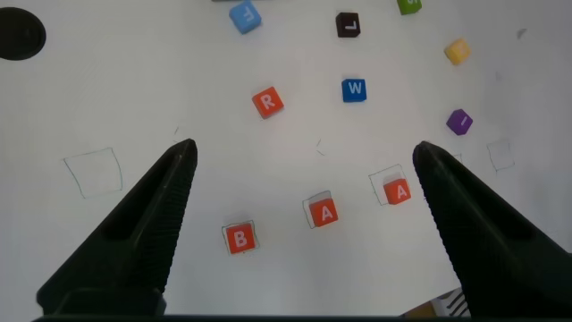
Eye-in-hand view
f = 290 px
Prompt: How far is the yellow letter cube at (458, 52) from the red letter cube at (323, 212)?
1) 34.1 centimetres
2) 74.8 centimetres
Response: 1) 34.1 centimetres

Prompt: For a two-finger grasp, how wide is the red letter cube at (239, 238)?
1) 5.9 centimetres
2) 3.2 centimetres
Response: 2) 3.2 centimetres

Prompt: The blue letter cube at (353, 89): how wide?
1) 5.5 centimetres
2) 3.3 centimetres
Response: 2) 3.3 centimetres

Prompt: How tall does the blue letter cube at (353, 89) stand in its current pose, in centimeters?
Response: 1.7 centimetres

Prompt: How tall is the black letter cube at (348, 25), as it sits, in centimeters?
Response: 1.8 centimetres

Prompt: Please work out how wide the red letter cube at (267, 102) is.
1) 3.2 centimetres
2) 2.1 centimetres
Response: 1) 3.2 centimetres

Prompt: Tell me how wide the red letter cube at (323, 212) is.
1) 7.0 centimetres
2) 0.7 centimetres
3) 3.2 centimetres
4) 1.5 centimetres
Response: 3) 3.2 centimetres

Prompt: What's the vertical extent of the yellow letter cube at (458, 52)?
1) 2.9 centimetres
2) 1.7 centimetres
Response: 2) 1.7 centimetres

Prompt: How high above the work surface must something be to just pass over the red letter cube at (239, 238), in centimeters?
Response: 1.6 centimetres

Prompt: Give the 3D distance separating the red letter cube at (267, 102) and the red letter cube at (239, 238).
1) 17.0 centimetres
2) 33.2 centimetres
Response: 1) 17.0 centimetres

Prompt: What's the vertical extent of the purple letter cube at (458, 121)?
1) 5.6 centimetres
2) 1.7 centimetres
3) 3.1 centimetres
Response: 2) 1.7 centimetres

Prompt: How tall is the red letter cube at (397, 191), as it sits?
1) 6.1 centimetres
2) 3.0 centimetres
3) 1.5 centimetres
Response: 3) 1.5 centimetres

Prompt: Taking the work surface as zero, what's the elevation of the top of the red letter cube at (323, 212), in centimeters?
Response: 1.6 centimetres

